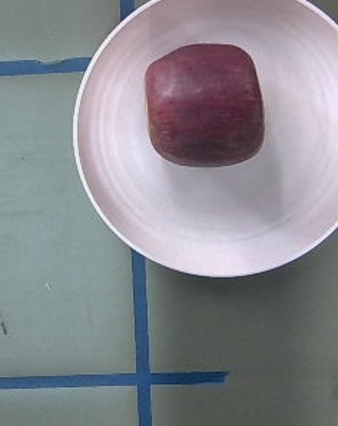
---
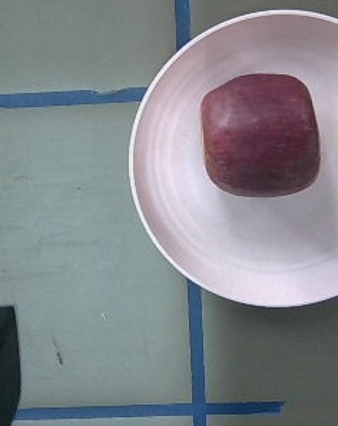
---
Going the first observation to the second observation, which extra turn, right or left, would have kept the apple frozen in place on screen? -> right
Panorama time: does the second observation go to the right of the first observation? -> no
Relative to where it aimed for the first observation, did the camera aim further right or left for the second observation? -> left
